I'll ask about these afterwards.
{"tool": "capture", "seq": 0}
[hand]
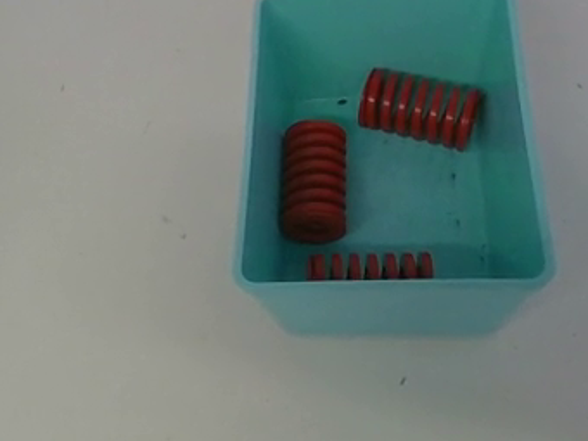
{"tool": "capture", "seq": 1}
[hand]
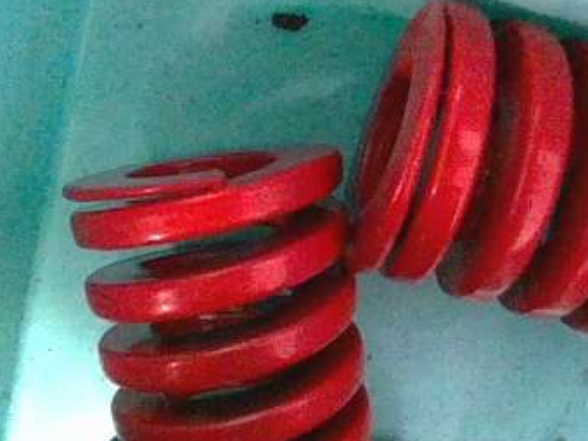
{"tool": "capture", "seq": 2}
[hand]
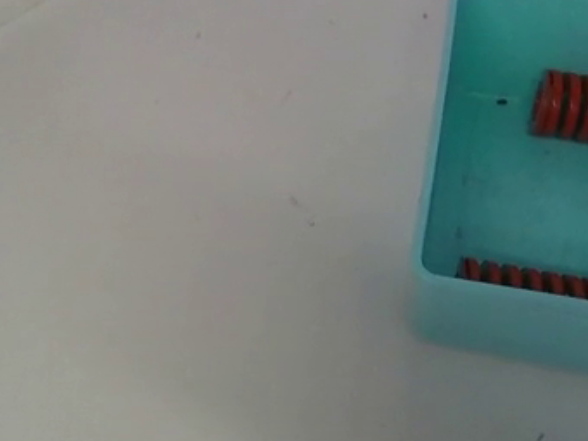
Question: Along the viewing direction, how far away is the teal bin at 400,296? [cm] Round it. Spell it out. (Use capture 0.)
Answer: twenty-four centimetres

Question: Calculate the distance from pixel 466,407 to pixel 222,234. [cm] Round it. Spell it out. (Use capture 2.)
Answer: thirteen centimetres

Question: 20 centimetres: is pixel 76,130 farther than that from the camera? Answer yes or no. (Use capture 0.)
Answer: yes

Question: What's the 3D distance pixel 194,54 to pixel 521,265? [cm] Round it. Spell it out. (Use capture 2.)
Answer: twenty centimetres

